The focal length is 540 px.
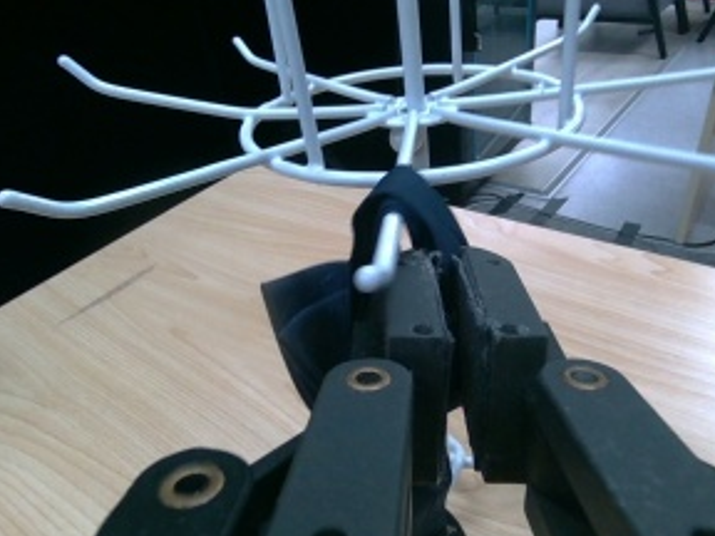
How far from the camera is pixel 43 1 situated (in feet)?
3.076

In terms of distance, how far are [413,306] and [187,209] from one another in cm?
52.3

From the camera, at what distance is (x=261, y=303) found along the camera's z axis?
0.424m

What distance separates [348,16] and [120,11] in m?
0.493

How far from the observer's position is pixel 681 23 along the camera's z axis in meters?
2.850

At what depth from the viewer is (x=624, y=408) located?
6.3 centimetres

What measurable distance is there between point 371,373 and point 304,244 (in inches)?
16.45

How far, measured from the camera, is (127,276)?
0.485 meters

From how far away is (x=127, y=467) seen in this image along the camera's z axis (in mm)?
321

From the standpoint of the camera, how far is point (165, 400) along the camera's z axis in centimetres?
35.9

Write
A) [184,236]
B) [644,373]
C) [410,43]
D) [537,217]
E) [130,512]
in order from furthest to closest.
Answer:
1. [537,217]
2. [184,236]
3. [644,373]
4. [410,43]
5. [130,512]

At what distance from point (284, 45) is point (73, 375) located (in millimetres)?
339

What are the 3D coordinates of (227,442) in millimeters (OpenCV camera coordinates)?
(-76, 103, 323)

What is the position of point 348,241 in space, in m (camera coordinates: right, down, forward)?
(-0.007, -0.023, 0.479)

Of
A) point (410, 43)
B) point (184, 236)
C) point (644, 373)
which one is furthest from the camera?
point (184, 236)

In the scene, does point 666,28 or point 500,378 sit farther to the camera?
point 666,28

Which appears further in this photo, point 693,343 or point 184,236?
point 184,236

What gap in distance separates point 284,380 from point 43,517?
0.478ft

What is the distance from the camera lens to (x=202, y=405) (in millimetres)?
350

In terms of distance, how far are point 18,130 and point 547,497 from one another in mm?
1103

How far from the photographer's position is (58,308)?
0.459 meters

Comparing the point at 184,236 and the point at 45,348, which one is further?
the point at 184,236

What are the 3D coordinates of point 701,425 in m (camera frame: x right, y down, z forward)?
(0.189, 0.087, 0.281)
